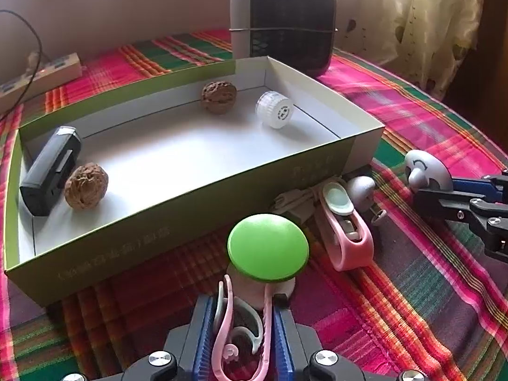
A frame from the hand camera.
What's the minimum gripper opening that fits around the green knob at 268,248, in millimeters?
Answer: 33 millimeters
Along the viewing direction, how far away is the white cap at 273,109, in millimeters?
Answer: 205 millimeters
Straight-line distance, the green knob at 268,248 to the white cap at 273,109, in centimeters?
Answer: 13.4 centimeters
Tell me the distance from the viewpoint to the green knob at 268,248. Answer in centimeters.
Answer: 11.5 centimeters
